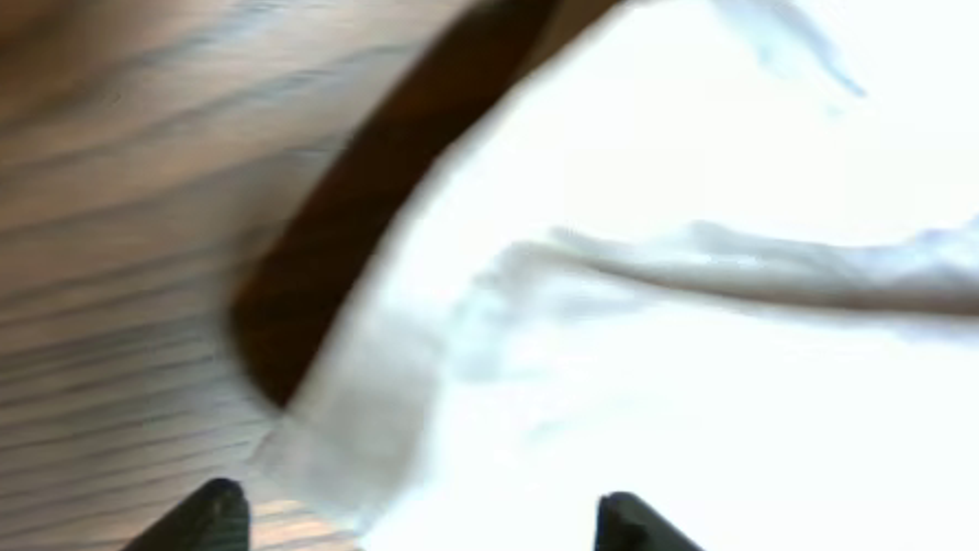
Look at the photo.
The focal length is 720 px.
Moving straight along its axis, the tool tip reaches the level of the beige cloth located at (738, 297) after 10.9 cm.
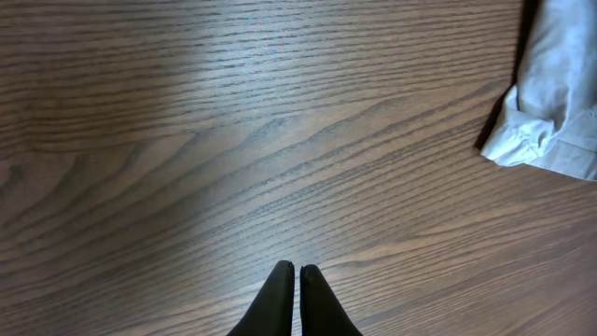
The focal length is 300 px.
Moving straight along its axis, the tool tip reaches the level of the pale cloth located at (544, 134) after 16.8 cm.
